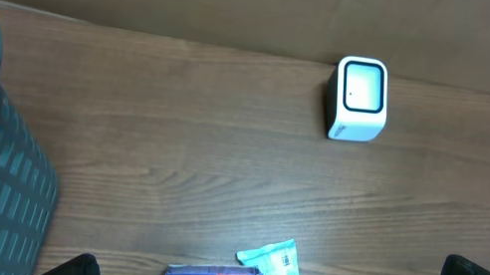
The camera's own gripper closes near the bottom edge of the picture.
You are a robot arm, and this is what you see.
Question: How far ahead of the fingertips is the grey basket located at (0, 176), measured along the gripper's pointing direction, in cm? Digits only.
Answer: 17.7

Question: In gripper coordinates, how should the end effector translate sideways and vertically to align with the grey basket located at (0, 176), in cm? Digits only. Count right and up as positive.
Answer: [-23.5, -6.8]

